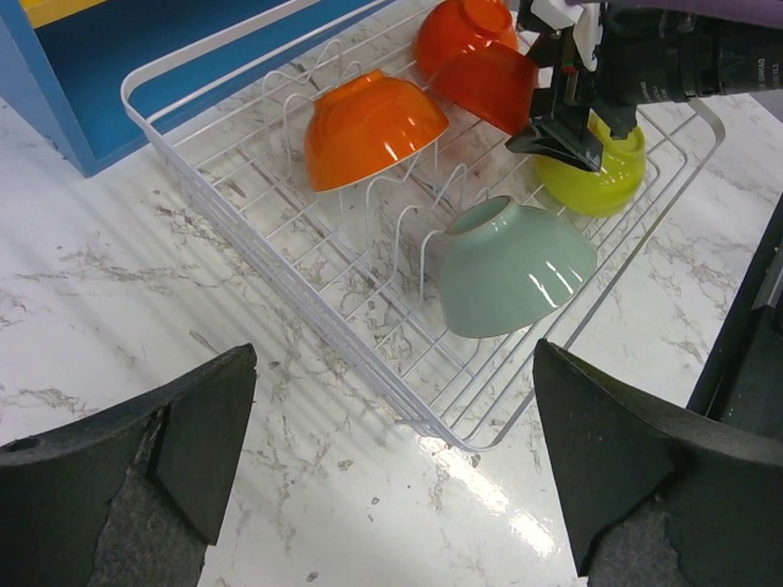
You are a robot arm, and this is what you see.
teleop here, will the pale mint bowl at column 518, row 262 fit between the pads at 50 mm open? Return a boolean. False
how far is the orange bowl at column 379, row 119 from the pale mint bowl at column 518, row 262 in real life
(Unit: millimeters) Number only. 136
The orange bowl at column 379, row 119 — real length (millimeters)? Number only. 100
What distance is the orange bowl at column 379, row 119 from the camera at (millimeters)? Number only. 329
